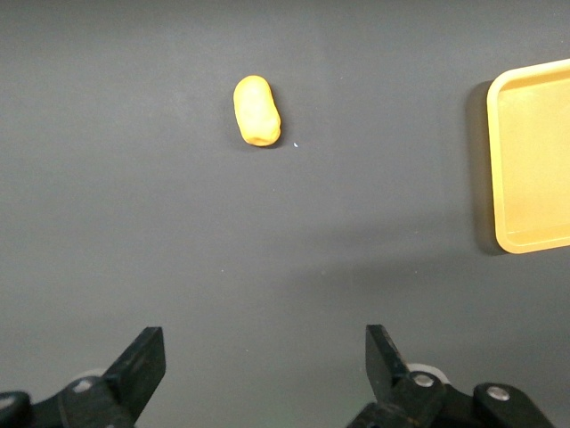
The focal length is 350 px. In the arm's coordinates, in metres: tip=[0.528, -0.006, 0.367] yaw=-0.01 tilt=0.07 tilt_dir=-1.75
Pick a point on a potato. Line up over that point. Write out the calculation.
Potato: at (258, 118)
Spot straight below the gripper: (284, 219)
Offset right in the picture: about -0.029 m
Offset up in the picture: about 0.146 m
Picture right, in the arm's axes = (cos(yaw), sin(yaw)) = (cos(-0.01), sin(-0.01)) = (1.000, -0.010)
Picture up, in the arm's axes = (-sin(yaw), cos(yaw)) = (0.010, 1.000)
Move = offset right * picture right + offset up * picture up = -0.029 * (1.000, -0.010) + 0.146 * (0.010, 1.000) = (-0.028, 0.146) m
Goal = tip + move = (0.528, -0.006) + (-0.028, 0.146) = (0.500, 0.140) m
Length of the move = sqrt((-0.028)^2 + 0.146^2) = 0.149 m
Already lined up (within 0.02 m)? 0.149 >= 0.02, so no
